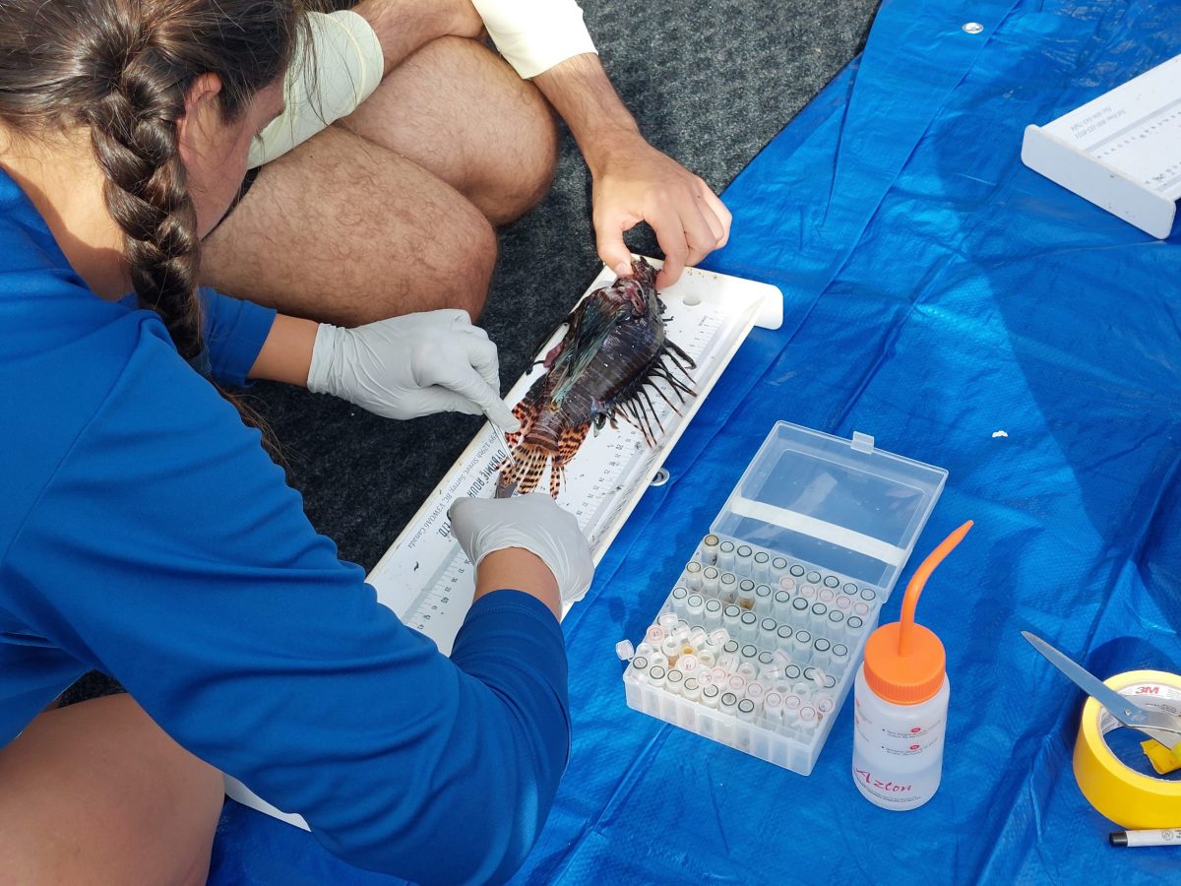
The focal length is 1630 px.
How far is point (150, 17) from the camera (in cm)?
88.6
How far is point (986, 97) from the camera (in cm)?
155.7
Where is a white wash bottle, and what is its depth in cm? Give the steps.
Position in the image: (902, 704)
Edge pixels: (886, 808), (966, 522)
Apparent size = √((966 - 886)² + (808 - 522)²) = 297 px
Actual size ≈ 18.3 cm
Distance from the camera = focal length × actual size / apparent size = 1630 × 18.3 / 297 = 100.4 cm
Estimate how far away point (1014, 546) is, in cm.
118.4
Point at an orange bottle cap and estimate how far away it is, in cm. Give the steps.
Position in the image: (909, 643)
Edge pixels: (893, 702), (968, 520)
Apparent size = √((968 - 893)² + (702 - 520)²) = 197 px
Actual size ≈ 11.9 cm
Distance from the camera = focal length × actual size / apparent size = 1630 × 11.9 / 197 = 98.5 cm
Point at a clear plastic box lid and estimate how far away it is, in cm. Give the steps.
Position in the image: (833, 502)
Edge pixels: (733, 490), (927, 516)
Apparent size = √((927 - 733)² + (516 - 490)²) = 196 px
Actual size ≈ 14.8 cm
Distance from the camera = focal length × actual size / apparent size = 1630 × 14.8 / 196 = 123.1 cm
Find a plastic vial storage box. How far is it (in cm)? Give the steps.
Position in the image: (781, 595)
Edge pixels: (697, 731), (874, 448)
Apparent size = √((874 - 697)² + (731 - 448)²) = 334 px
Actual size ≈ 23.9 cm
Distance from the camera = focal length × actual size / apparent size = 1630 × 23.9 / 334 = 116.6 cm
